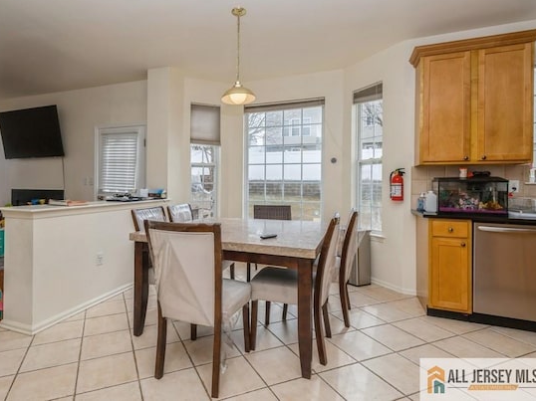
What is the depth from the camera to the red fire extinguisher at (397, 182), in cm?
330.0
